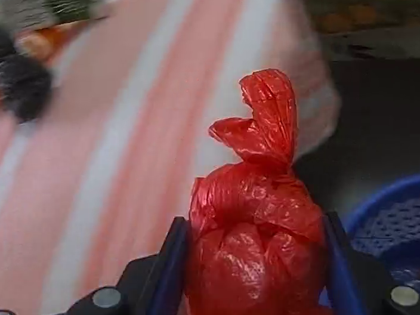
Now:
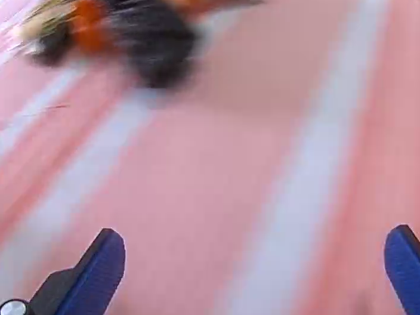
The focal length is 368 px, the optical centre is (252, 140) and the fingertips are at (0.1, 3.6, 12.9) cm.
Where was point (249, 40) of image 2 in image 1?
[93, 55]
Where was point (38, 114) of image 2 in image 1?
out of view
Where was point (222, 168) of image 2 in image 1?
[63, 168]
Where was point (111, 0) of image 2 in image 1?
out of view
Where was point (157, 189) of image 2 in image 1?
[30, 195]
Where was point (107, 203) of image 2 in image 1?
[6, 213]
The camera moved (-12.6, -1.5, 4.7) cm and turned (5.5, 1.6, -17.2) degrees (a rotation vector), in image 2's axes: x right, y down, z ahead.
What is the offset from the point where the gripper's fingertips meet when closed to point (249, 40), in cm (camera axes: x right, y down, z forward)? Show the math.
Match in image 1: (93, 55)
Lens distortion: too large to triangulate
Depth by eye ≈ 26.1 cm
Right of the camera ≈ -0.2 cm
Down from the camera ≈ -7.3 cm
Offset = (right, down, depth) - fingertips = (-0.2, -7.3, 26.1) - (0.1, 3.6, 12.9) = (-0.3, -10.9, 13.2) cm
Between the fingers? no
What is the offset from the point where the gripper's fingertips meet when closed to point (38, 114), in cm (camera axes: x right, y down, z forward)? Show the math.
Match in image 1: out of view, so can't triangulate
Depth by eye ≈ 22.1 cm
Right of the camera ≈ -14.6 cm
Down from the camera ≈ -1.7 cm
Offset = (right, down, depth) - fingertips = (-14.6, -1.7, 22.1) - (0.1, 3.6, 12.9) = (-14.7, -5.3, 9.2) cm
Between the fingers? no
